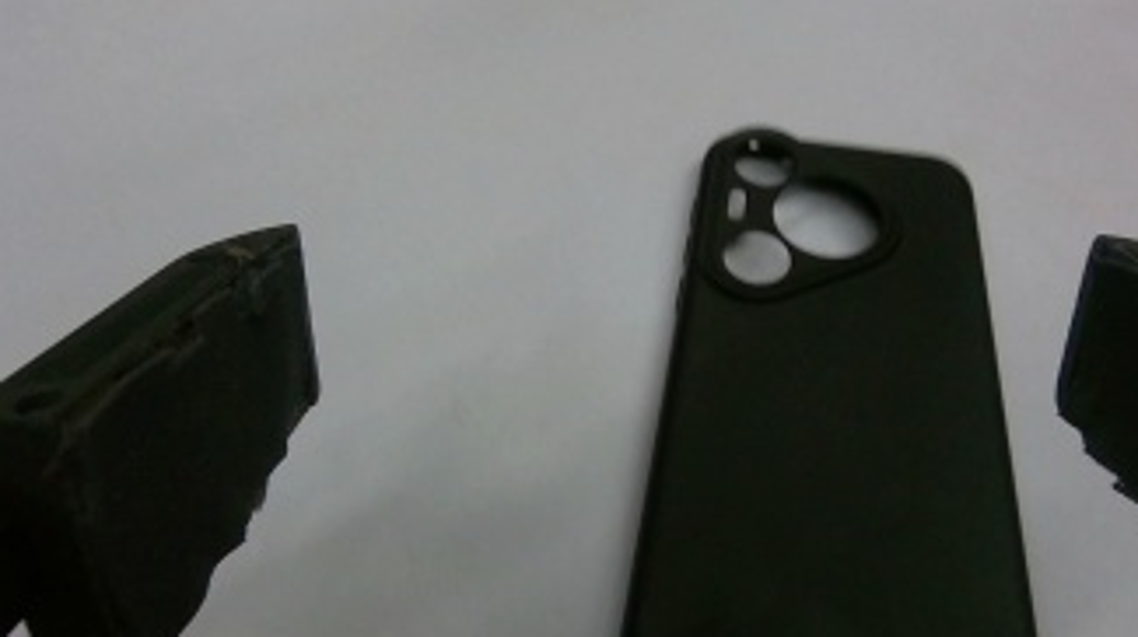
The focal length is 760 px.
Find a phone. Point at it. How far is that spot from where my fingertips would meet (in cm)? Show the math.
Where the fingertips would meet: at (680, 282), depth ≈ 11.4 cm
Phone: at (831, 537), depth ≈ 15.6 cm
Forward = object depth - fingertip depth = 15.6 - 11.4 = 4.2 cm
Right of the fingertips ≈ 3.5 cm
Down from the fingertips ≈ 5.5 cm
Distance = √(forward² + right² + down²) = √(4.2² + 3.5² + 5.5²) = 7.8 cm
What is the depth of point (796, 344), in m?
0.185
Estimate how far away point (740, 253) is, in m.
0.213
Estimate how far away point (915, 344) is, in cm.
18.5
